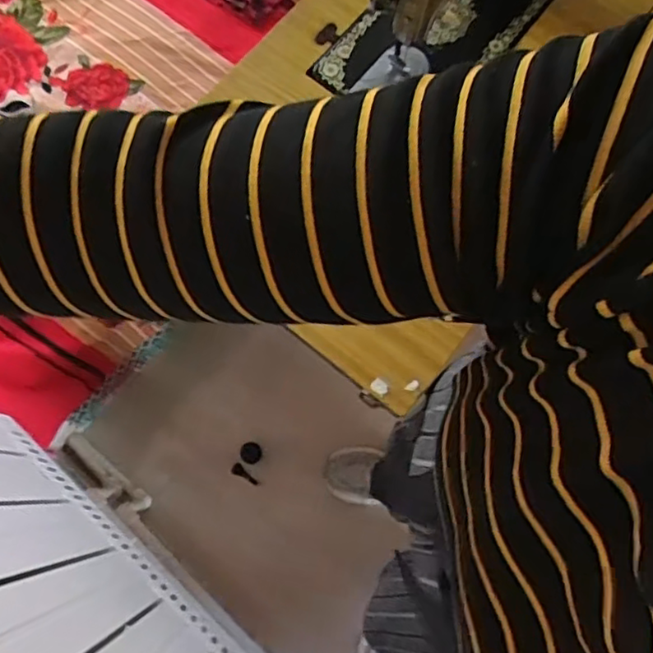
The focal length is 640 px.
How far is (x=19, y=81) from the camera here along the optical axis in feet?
3.418

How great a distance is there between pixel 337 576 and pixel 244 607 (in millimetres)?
253

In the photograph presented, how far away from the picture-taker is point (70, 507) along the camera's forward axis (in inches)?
29.68

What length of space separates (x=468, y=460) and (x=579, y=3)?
78.5 cm

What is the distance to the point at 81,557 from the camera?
2.173 feet

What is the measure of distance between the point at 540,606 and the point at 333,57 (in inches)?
27.60

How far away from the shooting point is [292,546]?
1.603 meters

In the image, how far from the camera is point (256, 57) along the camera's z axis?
2.568 ft

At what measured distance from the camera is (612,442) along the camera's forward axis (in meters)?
0.218

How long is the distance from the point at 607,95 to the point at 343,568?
1.540 metres

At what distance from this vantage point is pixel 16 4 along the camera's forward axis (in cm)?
107.8

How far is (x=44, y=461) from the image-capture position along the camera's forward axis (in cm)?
81.4

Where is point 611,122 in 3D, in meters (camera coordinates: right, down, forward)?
(0.086, -0.062, 0.193)

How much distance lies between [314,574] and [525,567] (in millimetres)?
1382

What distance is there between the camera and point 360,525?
5.459 feet

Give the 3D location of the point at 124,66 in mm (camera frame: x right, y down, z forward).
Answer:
(-352, -453, 1056)

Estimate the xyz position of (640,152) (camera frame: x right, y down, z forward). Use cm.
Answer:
(9.1, -5.1, 18.7)

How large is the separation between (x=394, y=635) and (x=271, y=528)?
86.4 centimetres
